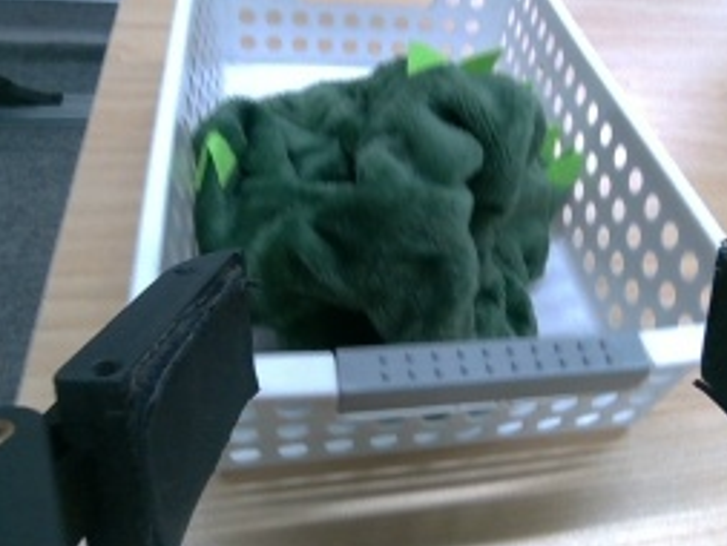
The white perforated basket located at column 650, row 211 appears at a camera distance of 21.5 cm.
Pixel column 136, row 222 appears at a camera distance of 27.0 cm.
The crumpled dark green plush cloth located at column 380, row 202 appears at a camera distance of 15.8 cm.
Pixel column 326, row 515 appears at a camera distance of 19.7 cm.
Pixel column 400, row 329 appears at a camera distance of 17.2 cm.
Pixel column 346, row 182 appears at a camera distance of 24.0 cm.
